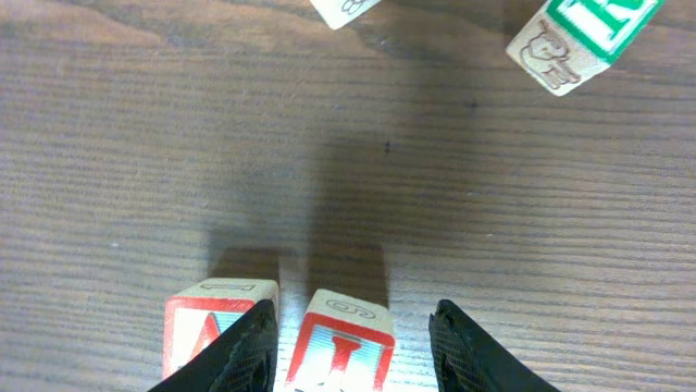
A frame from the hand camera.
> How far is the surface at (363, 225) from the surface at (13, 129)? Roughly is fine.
150 millimeters.
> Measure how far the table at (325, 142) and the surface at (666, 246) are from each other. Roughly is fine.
141 millimeters.
